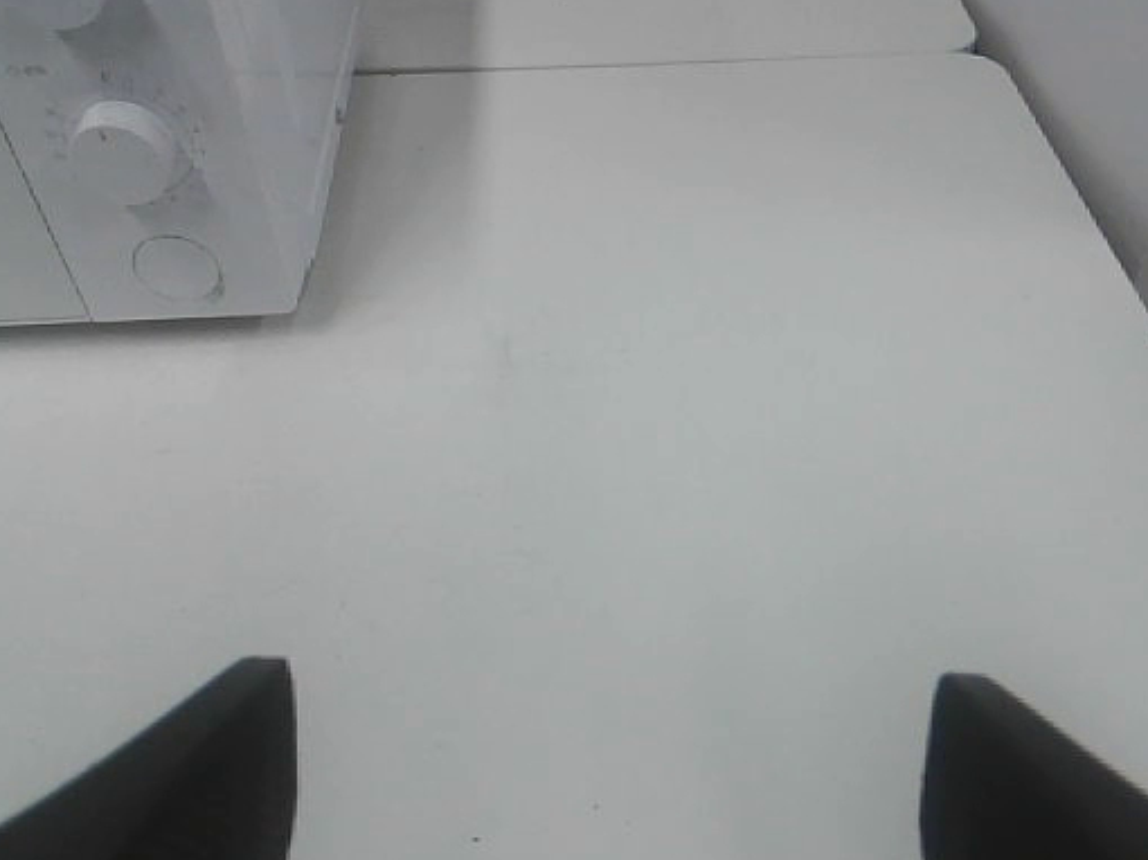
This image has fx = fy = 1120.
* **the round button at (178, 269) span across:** 0.036 m
